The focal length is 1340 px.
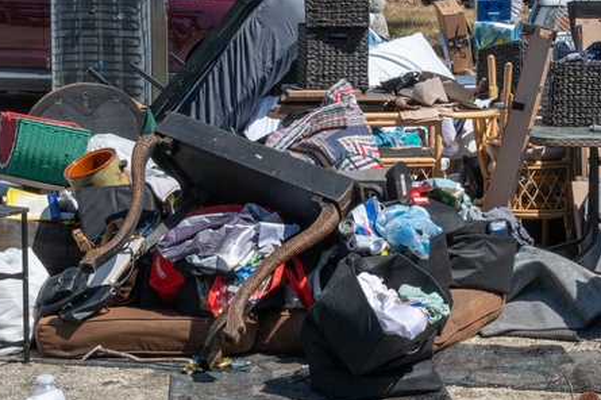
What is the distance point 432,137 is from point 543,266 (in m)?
1.61

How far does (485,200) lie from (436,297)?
2.15 meters

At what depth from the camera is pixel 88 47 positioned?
1051 centimetres

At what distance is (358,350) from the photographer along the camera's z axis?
218 inches

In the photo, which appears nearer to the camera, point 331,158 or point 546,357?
point 546,357

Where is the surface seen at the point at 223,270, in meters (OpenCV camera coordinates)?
(-0.34, 0.32, 6.14)

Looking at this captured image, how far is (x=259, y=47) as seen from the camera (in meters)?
8.94

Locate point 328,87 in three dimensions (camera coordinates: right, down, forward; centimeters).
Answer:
(18, -71, 844)

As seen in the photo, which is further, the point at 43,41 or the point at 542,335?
the point at 43,41

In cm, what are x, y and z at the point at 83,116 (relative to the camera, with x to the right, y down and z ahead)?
(-135, -52, 856)

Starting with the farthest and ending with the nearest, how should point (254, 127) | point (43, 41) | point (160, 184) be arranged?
point (43, 41) → point (254, 127) → point (160, 184)

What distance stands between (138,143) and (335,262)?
46.8 inches

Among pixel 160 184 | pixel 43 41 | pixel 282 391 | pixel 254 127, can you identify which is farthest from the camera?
pixel 43 41

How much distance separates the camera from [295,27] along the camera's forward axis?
9131mm

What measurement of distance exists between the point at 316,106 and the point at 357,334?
2965 mm

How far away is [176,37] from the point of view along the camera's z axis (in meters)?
12.5

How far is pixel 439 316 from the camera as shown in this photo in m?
5.81

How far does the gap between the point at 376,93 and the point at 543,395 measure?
3.19 m

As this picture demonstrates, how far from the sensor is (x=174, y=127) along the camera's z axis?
6.47 metres

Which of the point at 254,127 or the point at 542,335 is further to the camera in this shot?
the point at 254,127

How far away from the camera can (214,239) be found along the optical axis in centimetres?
623

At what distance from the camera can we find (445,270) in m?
6.18

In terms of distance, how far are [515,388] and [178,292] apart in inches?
63.9
